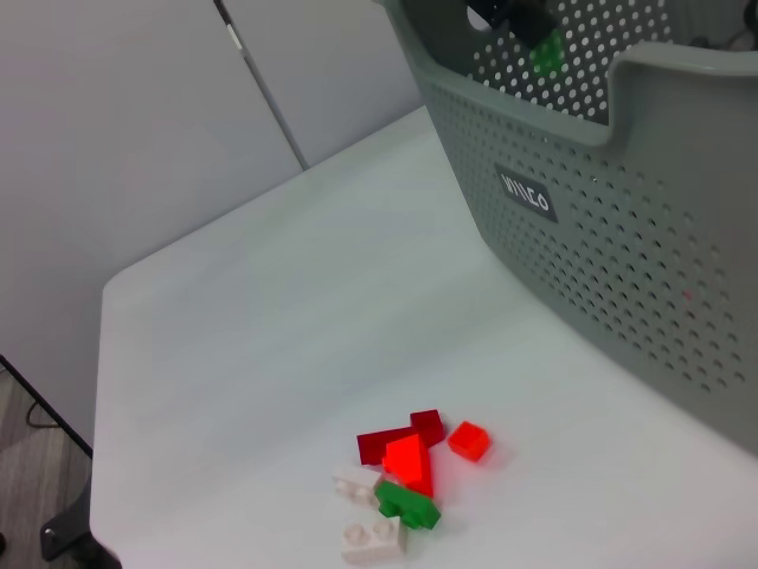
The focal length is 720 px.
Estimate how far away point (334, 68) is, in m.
0.76
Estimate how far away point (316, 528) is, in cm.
38.4
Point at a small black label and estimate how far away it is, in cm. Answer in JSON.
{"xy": [527, 192], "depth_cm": 35.0}
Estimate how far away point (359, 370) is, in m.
0.47
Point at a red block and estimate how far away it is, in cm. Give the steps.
Location: (406, 459)
Endpoints: (387, 469), (429, 465)
Span in pixels = √((429 - 387)² + (469 - 465)²) = 42 px
Actual span ≈ 2.2 cm
Distance from the camera = focal length × actual span / span in pixels = 720 × 2.2 / 42 = 37.7 cm
